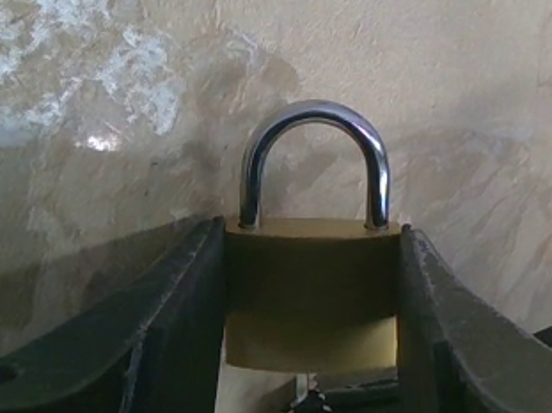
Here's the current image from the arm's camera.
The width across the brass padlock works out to 3.4 cm.
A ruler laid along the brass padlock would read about 5.6 cm.
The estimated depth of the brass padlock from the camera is 13.7 cm.
